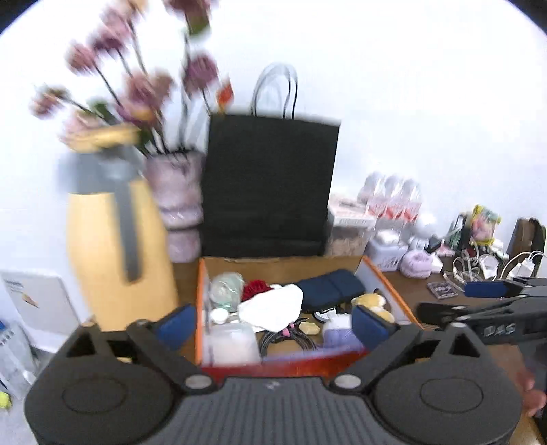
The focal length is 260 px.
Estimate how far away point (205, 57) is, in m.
0.296
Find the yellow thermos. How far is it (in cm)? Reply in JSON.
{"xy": [116, 246], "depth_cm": 22.0}
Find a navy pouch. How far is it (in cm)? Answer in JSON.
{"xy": [330, 289], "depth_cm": 45.4}
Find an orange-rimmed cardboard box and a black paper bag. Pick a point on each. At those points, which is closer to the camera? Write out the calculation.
Orange-rimmed cardboard box: pixel (387, 287), depth: about 42.8 cm
Black paper bag: pixel (269, 185), depth: about 48.8 cm
Compare the depths: 42.8 < 48.8
Closer: orange-rimmed cardboard box
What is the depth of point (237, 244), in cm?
54.1
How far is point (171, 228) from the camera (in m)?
0.499
